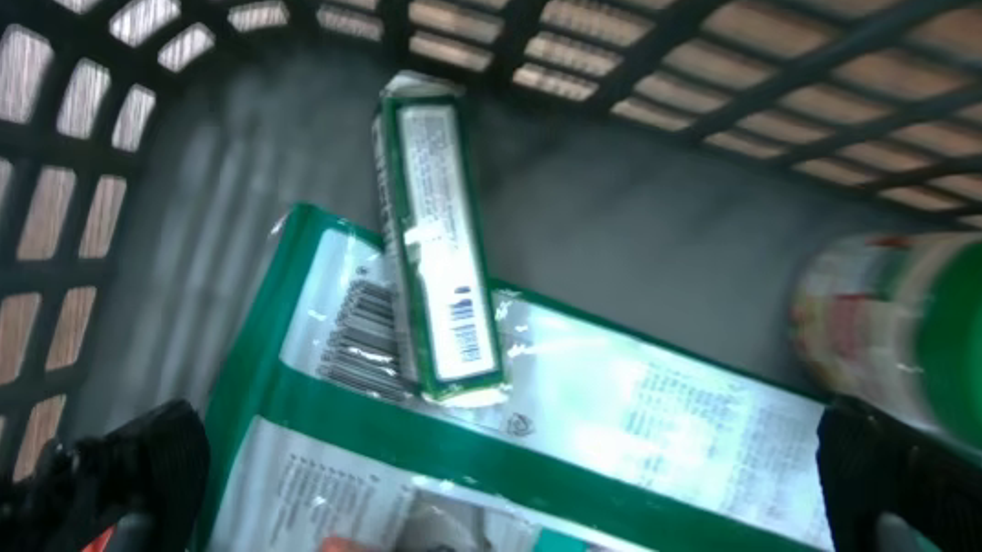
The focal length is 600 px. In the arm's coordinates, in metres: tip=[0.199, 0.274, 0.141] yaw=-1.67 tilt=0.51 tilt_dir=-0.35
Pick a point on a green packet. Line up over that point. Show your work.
Green packet: pixel (449, 351)
Where the gripper would land: (473, 346)
Error right in the picture ≈ -0.007 m
Error up in the picture ≈ -0.001 m
Picture right, in the arm's axes = (cos(yaw), sin(yaw)) = (cos(-1.67), sin(-1.67)) = (-0.099, -0.995)
Picture up, in the arm's axes = (-sin(yaw), cos(yaw)) = (0.995, -0.099)
Move = error right * picture right + error up * picture up = -0.007 * (-0.099, -0.995) + (-0.001) * (0.995, -0.099) = (0.000, 0.007) m
Goal = tip + move = (0.199, 0.274) + (0.000, 0.007) = (0.199, 0.281) m
Distance to move = sqrt(0.000^2 + 0.007^2) = 0.007 m
Lined up before moving (within 0.02 m)? 0.007 < 0.02, so yes
